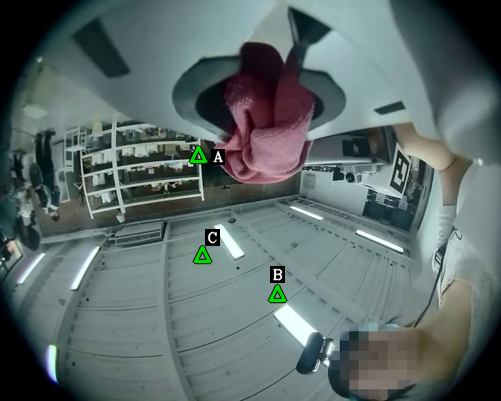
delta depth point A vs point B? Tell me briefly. My estimate is 1.20m.
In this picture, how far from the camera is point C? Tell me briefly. The depth is 2.32m.
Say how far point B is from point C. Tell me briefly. Around 1.69m, point to point.
